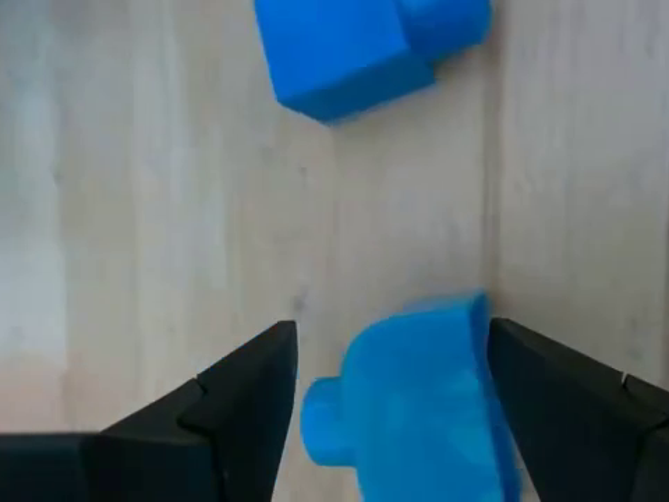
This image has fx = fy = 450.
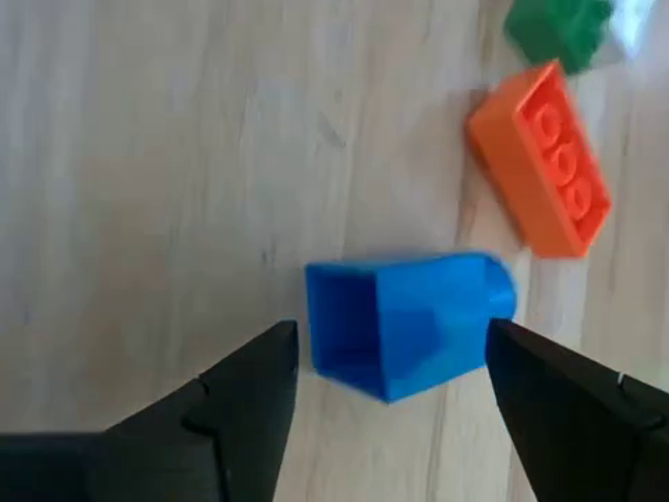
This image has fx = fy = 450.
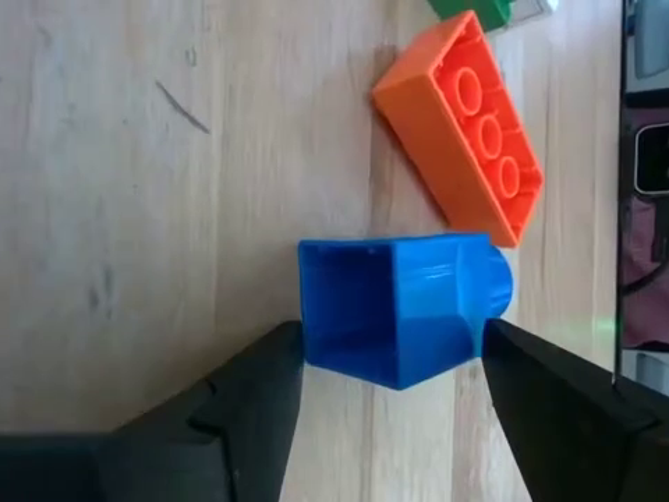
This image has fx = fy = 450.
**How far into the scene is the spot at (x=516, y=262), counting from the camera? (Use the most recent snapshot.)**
About 0.186 m

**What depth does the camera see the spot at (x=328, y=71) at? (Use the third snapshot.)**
About 0.117 m

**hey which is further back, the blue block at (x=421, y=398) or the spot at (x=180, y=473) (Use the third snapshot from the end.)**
The blue block at (x=421, y=398)

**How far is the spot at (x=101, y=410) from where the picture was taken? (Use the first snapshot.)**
About 0.217 m

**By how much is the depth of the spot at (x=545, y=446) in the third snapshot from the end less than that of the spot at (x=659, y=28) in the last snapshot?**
0.529 m

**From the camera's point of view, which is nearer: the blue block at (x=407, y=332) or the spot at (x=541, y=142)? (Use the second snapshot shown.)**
The blue block at (x=407, y=332)

